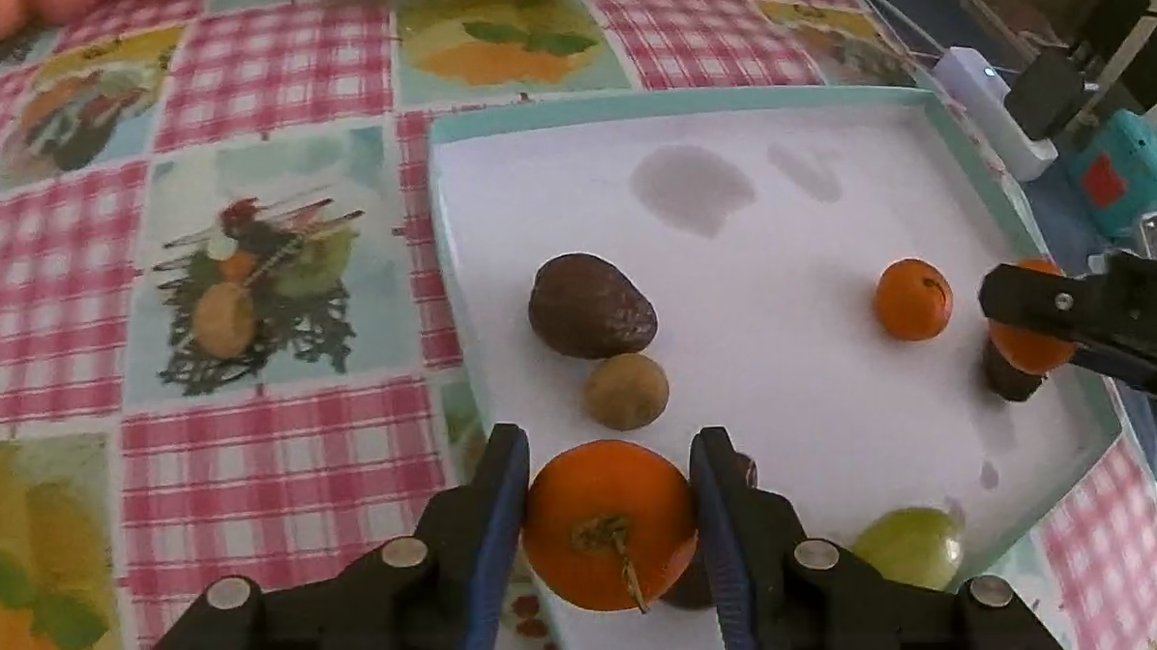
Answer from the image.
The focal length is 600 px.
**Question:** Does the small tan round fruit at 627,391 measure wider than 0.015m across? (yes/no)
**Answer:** Yes

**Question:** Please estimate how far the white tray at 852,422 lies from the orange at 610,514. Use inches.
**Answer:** Around 5.7in

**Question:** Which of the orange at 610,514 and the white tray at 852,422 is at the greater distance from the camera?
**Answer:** The white tray

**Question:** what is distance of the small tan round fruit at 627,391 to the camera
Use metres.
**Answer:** Around 0.178m

